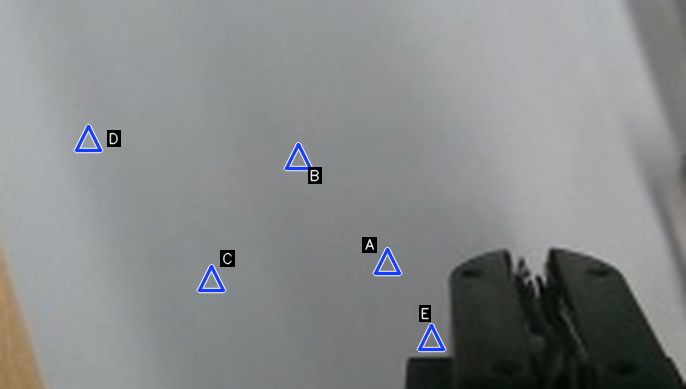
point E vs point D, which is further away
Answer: point D
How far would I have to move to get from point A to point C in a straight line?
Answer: 3.5 centimeters
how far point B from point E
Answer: 4.3 centimeters
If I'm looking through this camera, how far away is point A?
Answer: 14.5 centimeters
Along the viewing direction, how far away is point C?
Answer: 15.5 centimeters
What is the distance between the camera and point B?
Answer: 15.2 centimeters
